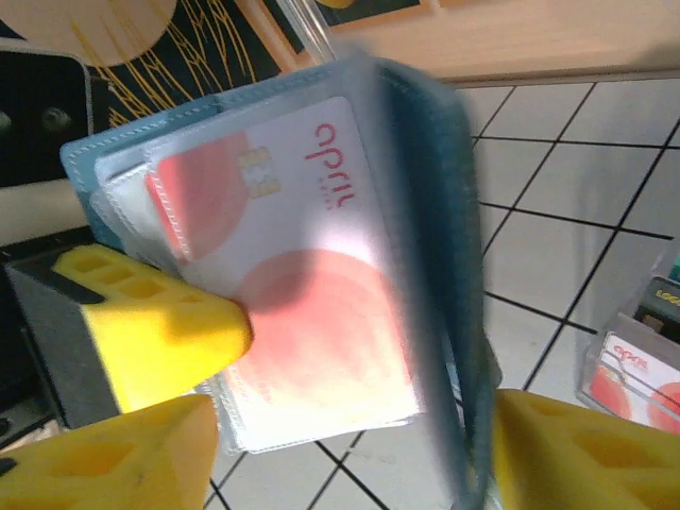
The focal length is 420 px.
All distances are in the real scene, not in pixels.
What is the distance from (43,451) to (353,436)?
33.6 cm

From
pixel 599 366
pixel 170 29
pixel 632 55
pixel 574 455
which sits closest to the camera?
pixel 574 455

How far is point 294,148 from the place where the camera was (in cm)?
9.8

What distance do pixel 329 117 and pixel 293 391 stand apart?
0.243ft

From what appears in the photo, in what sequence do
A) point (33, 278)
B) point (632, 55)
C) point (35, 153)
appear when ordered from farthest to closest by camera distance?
point (632, 55) → point (35, 153) → point (33, 278)

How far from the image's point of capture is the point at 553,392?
31.0 cm

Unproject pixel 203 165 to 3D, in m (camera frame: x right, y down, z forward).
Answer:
(-0.034, -0.023, 0.103)

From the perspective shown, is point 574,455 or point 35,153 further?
point 35,153

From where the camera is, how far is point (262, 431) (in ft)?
0.411

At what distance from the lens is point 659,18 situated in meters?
0.427

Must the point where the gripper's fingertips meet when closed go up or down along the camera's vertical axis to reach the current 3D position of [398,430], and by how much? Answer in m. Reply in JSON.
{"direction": "down", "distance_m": 0.110}

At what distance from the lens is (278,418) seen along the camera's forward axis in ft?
0.402

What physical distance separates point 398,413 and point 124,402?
72mm

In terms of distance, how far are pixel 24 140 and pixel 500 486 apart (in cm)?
16.7

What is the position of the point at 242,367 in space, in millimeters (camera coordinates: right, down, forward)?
(-28, 31, 119)

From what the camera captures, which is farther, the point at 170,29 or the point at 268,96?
the point at 170,29

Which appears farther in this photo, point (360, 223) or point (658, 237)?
point (658, 237)

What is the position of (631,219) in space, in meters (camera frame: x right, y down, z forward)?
(0.252, -0.035, 0.359)

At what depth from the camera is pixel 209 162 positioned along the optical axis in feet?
0.337

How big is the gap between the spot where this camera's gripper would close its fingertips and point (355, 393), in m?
0.022

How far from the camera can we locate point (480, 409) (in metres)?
0.092

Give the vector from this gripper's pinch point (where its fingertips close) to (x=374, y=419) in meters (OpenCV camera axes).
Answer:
(0.008, 0.010, 0.023)

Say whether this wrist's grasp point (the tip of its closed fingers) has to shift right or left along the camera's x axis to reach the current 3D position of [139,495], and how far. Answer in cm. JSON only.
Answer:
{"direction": "left", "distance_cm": 3.2}

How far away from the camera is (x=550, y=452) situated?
0.065 m

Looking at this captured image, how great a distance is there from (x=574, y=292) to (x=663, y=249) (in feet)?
0.242

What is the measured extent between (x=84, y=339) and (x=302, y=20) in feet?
2.548

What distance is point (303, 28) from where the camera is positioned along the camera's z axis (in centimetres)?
75.2
